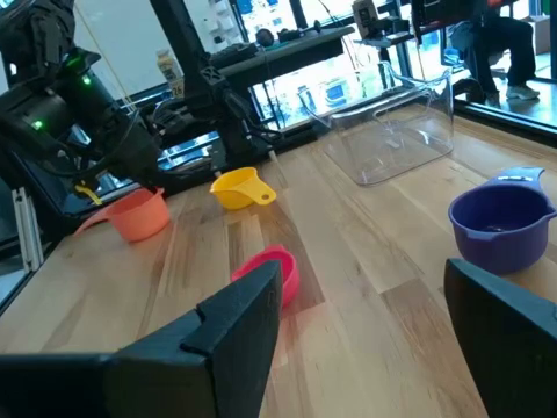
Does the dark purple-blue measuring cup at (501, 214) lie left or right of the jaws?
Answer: Right.
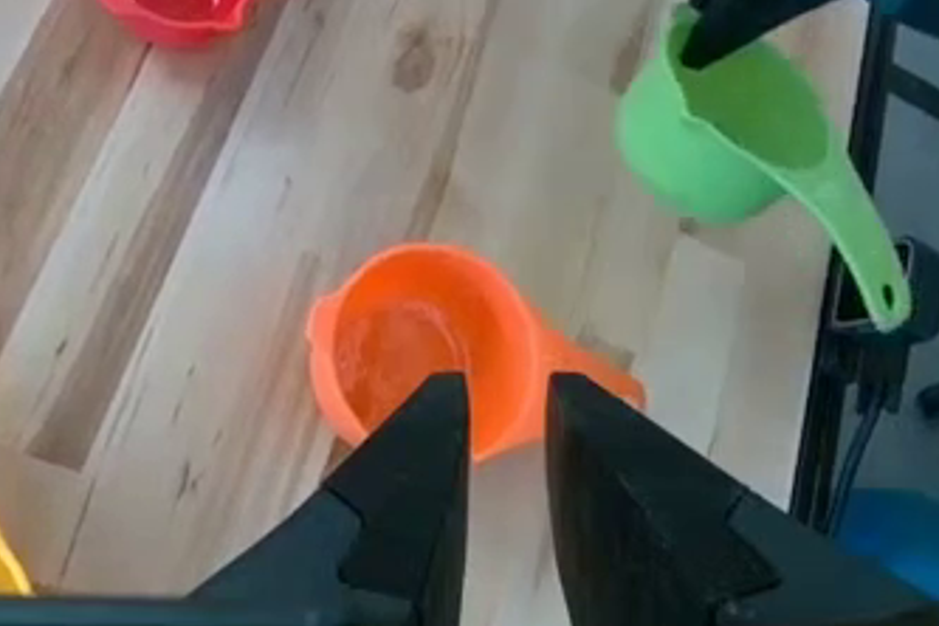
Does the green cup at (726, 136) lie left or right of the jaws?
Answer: Right.
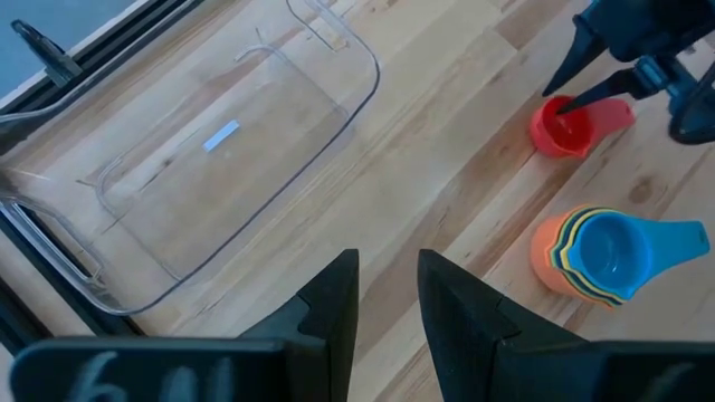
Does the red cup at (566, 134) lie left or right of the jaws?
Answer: Right.
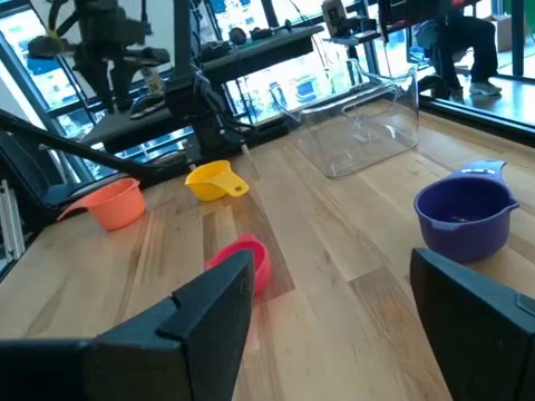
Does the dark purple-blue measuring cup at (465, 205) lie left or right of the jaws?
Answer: Right.
